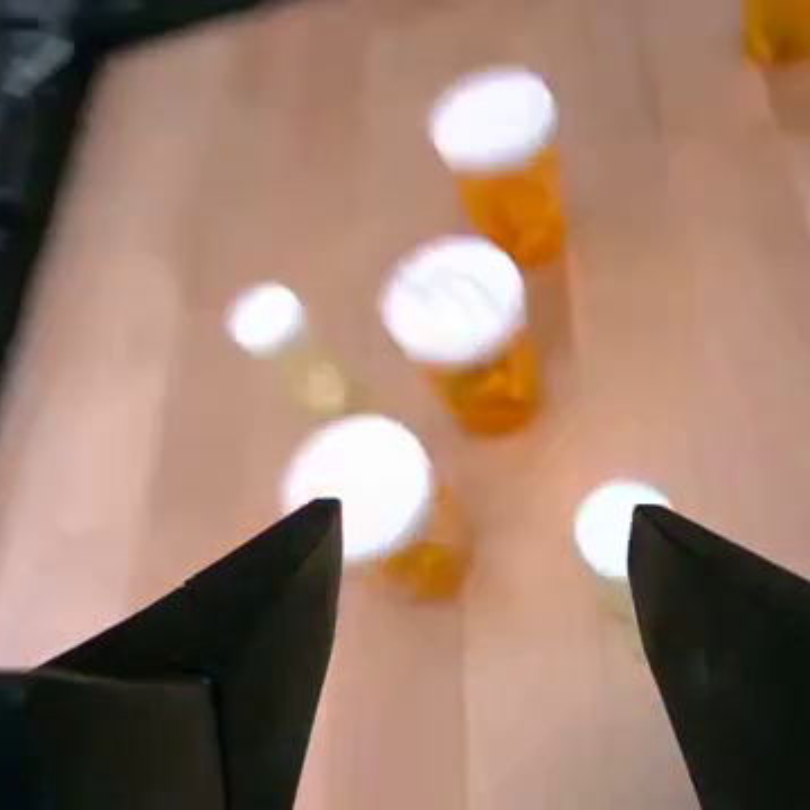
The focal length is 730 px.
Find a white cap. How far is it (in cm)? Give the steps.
Pixel: (358, 464)
Opposite edges: (308, 437), (420, 532)
Size in the image = sqrt((420 - 308)**2 + (532 - 437)**2) = 147 px
Actual size ~ 4.4 cm
Distance from the camera = focal length * actual size / size in the image = 730 * 4.4 / 147 = 21.9 cm
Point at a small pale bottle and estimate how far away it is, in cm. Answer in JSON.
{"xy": [268, 329], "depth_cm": 25.1}
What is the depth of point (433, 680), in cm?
24.1
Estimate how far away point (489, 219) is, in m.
0.286
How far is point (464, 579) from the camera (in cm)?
25.2
